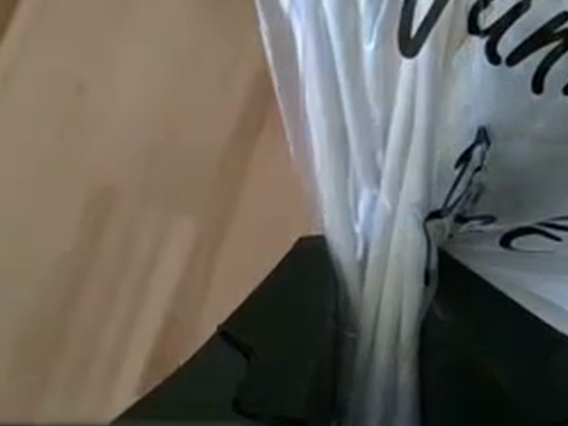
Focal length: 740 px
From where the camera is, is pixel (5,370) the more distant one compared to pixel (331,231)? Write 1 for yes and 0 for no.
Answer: 1
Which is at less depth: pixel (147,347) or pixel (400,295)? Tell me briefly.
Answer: Pixel (400,295) is in front.
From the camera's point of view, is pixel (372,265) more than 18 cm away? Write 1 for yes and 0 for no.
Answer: 0
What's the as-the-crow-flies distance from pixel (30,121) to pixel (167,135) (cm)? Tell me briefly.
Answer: Just about 4.8 cm.
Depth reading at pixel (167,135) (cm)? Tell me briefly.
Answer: It's about 27.0 cm away.
